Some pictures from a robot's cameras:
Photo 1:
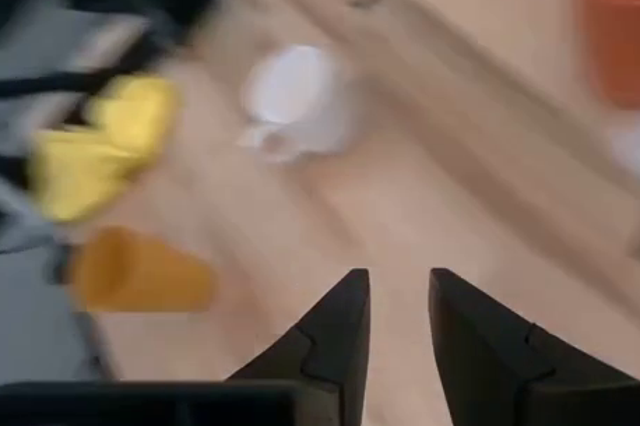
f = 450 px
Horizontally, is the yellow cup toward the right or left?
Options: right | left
left
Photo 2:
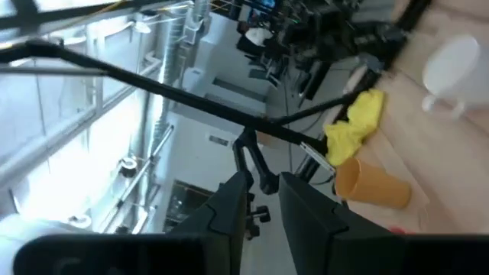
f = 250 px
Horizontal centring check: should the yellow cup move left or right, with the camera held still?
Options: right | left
left
